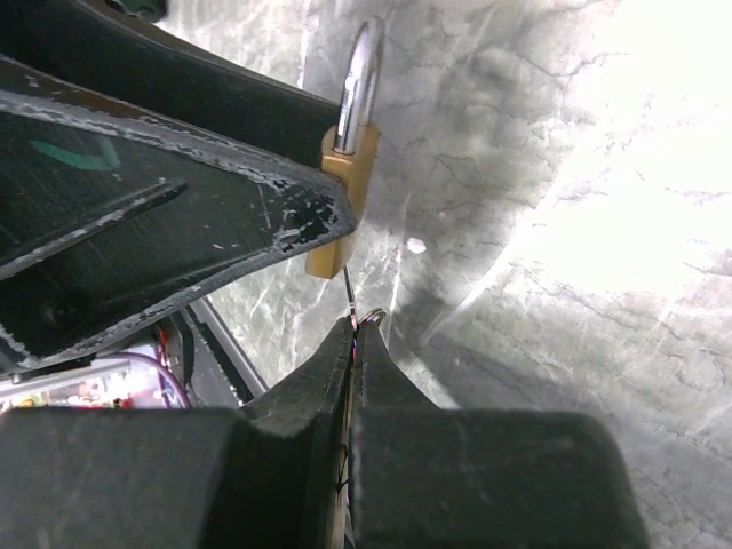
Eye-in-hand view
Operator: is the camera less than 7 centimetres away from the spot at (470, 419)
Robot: Yes.
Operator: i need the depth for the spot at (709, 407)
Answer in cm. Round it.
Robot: Around 8 centimetres.
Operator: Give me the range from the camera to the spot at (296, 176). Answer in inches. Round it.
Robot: Around 4 inches.
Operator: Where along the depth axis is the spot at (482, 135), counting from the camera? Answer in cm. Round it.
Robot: Around 12 centimetres.
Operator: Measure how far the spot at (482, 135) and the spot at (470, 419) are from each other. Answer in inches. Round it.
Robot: Around 4 inches.
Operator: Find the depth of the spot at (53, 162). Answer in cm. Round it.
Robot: Around 9 centimetres.
